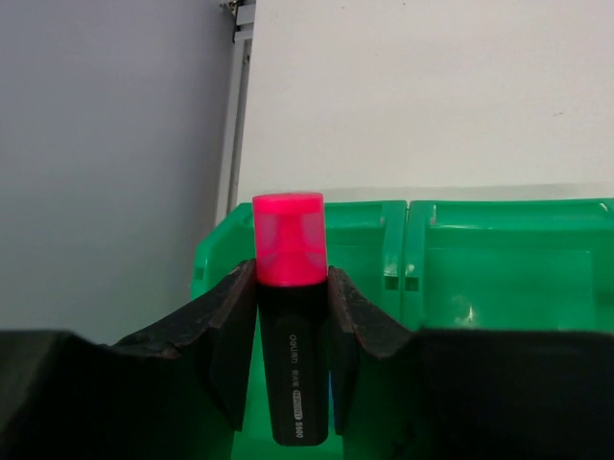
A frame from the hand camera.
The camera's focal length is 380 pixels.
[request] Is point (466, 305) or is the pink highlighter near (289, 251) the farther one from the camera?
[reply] point (466, 305)
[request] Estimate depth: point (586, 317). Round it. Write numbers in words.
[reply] twenty-two centimetres
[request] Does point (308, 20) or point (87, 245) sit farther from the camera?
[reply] point (308, 20)
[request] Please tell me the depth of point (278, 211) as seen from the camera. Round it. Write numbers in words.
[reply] thirteen centimetres
